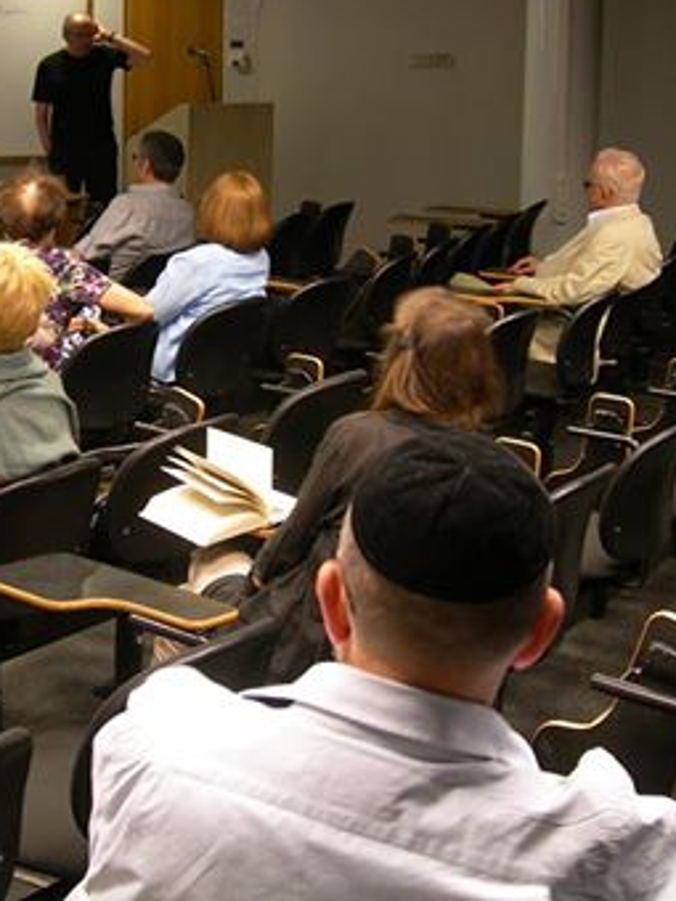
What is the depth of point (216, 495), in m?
3.623
